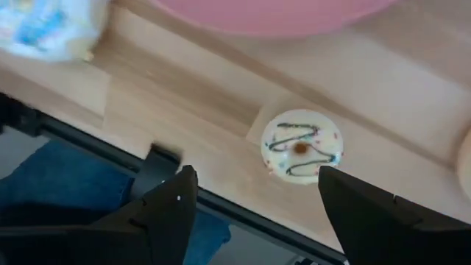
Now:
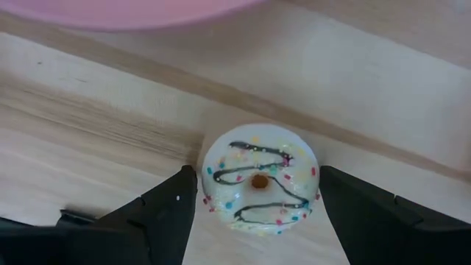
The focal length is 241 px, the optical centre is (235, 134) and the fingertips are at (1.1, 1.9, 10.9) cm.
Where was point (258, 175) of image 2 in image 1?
[299, 144]
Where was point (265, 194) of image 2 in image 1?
[305, 156]
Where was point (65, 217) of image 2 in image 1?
[153, 149]
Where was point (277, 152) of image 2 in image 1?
[309, 126]
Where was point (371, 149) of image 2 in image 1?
[374, 130]
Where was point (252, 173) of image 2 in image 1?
[294, 142]
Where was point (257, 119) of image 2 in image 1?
[300, 100]
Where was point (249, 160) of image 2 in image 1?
[291, 134]
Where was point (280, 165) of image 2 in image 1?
[312, 134]
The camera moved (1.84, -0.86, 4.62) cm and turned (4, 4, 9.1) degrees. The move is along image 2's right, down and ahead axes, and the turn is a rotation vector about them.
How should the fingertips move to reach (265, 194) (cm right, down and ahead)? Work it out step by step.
In image 1: (305, 156)
Lens distortion: small
Without the rotation = (305, 156) rotated by (-4, -4, -9.1) degrees = (291, 163)
Parallax in y = 163 - 194 = -31 px
Pixels from centre = 163 - 134 = 29 px
Depth = (focal length · move down - pixels from centre · move ahead) / parallax = (241 · (-0.86) - 29 · 4.62) / (-31) = (-207.26 - 133.98) / (-31) = -341.24 / (-31) = 11.0 cm
Right of the camera = (x - centre x) · depth / focal length = (265 - 235) · 11.0 / 241 = 1.4 cm
Down from the camera = (y - centre y) · depth / focal length = (194 - 134) · 11.0 / 241 = 2.7 cm
Offset = (right, down, depth) - fingertips = (1.4, 2.7, 11.0) - (1.1, 1.9, 10.9) = (0.3, 0.8, 0.1) cm
Would closing now pinch that exact spot? yes
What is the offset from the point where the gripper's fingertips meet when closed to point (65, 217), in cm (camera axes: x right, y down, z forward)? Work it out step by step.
In image 1: (153, 149)
Lens distortion: small
Without the rotation = (153, 149) rotated by (-4, -4, -9.1) degrees = (138, 181)
Parallax in x = 138 - 65 = 73 px
Pixels from centre = 138 - 235 = -97 px
Depth = (focal length · move right - pixels from centre · move ahead) / parallax = (241 · 1.84 - (-97) · 4.62) / 73 = (443.44 - (-448.14)) / 73 = 891.58 / 73 = 12.2 cm
Right of the camera = (x - centre x) · depth / focal length = (65 - 235) · 12.2 / 241 = -8.6 cm
Down from the camera = (y - centre y) · depth / focal length = (217 - 134) · 12.2 / 241 = 4.2 cm
Offset = (right, down, depth) - fingertips = (-8.6, 4.2, 12.2) - (1.1, 1.9, 10.9) = (-9.7, 2.3, 1.3) cm
Would closing now pinch that exact spot? no
